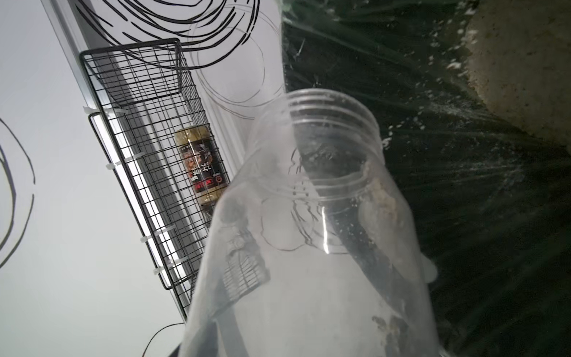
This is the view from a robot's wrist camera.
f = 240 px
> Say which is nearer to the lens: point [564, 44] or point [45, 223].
Point [564, 44], by the look of it.
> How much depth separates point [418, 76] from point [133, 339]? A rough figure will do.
Just about 22 centimeters.
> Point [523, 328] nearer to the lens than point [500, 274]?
yes
